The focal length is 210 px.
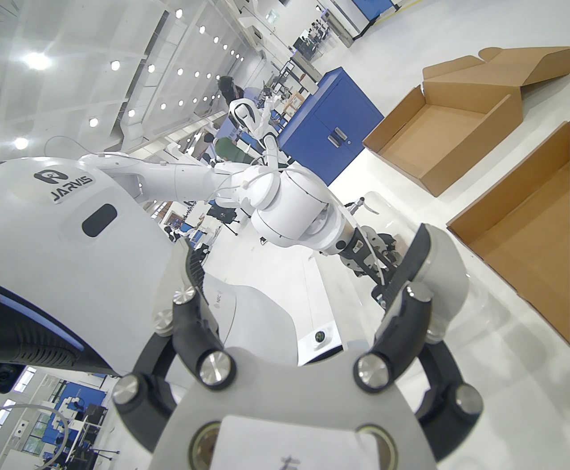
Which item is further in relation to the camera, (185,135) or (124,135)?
(185,135)

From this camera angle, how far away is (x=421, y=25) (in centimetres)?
279.8

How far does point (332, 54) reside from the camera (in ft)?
16.172

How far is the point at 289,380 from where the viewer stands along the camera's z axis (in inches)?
2.24

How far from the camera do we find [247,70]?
5.917 metres

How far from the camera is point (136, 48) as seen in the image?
3.799 m

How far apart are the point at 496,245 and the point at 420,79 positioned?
2567mm

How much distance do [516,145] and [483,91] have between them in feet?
0.475

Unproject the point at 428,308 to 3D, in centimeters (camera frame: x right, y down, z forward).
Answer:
(4.7, 2.9, 7.1)

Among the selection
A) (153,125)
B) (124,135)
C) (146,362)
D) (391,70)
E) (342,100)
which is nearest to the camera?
(146,362)

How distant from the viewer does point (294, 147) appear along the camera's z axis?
1441 millimetres

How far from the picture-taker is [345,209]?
307mm

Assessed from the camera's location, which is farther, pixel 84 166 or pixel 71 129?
pixel 71 129

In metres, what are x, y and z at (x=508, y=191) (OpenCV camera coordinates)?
(0.310, -0.046, 0.290)

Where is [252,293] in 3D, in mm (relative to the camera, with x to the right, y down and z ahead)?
(-81, 151, 464)

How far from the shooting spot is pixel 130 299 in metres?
0.281

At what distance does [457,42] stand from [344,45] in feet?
13.097

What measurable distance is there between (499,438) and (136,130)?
6.850 m

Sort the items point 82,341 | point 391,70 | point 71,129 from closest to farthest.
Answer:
point 82,341 < point 391,70 < point 71,129

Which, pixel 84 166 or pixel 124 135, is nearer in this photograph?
pixel 84 166

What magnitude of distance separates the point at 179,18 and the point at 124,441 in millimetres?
7093

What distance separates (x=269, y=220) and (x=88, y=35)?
4905 mm

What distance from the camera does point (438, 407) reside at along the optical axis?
2.36 inches
